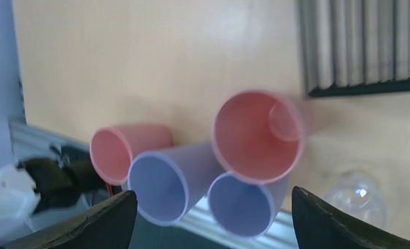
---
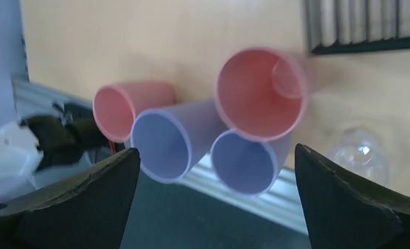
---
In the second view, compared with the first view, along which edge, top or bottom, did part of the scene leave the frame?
Top
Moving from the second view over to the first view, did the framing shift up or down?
Up
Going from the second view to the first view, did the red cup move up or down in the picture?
Down
